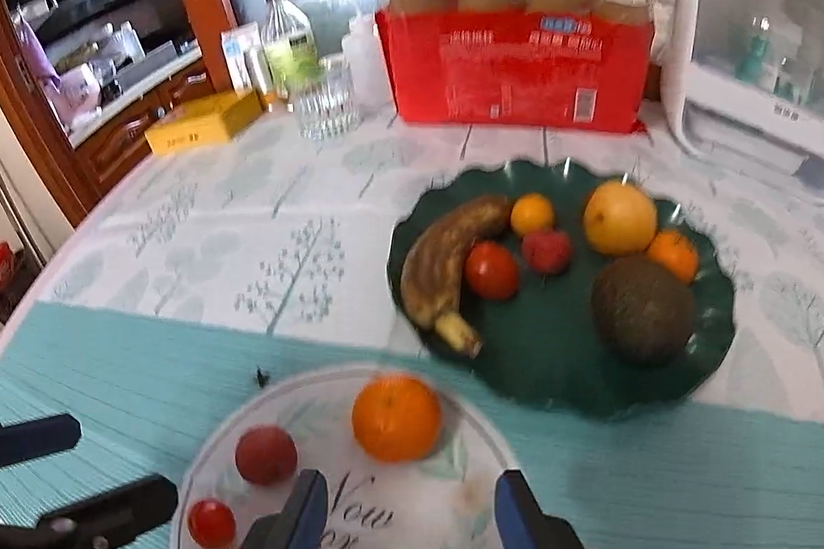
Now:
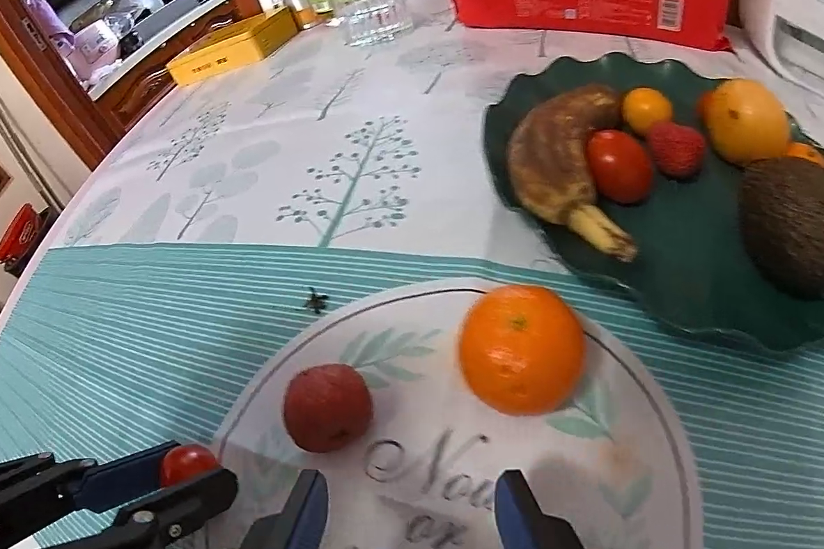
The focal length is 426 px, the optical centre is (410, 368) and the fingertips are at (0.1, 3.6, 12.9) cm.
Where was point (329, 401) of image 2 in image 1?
[268, 450]
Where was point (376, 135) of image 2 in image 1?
[315, 237]
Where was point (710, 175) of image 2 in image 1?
[579, 268]
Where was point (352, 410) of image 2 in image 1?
[283, 457]
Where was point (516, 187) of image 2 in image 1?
[403, 298]
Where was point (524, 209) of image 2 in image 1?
[408, 315]
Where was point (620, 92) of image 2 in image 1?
[511, 200]
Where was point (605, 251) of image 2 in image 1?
[458, 350]
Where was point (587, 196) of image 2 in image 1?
[451, 305]
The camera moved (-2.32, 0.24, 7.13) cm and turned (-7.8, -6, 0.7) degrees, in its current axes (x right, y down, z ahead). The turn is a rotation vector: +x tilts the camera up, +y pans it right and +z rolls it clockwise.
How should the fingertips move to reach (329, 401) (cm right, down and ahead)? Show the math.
In image 1: (268, 450)
Lens distortion: too large to triangulate
Depth ≈ 14.3 cm
Right of the camera = (x - centre x) · depth / focal length = (329 - 410) · 14.3 / 426 = -2.7 cm
Down from the camera = (y - centre y) · depth / focal length = (401 - 368) · 14.3 / 426 = 1.1 cm
From the fingertips = (right, down, depth) - fingertips = (-2.7, 1.1, 14.3) - (0.1, 3.6, 12.9) = (-2.8, -2.5, 1.4) cm
Between the fingers? no
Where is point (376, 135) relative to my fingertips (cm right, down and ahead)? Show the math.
In image 1: (315, 237)
Lens distortion: too large to triangulate
Depth ≈ 25.6 cm
Right of the camera ≈ -2.3 cm
Down from the camera ≈ -15.7 cm
From the fingertips = (right, down, depth) - fingertips = (-2.3, -15.7, 25.6) - (0.1, 3.6, 12.9) = (-2.4, -19.3, 12.7) cm
Between the fingers? no
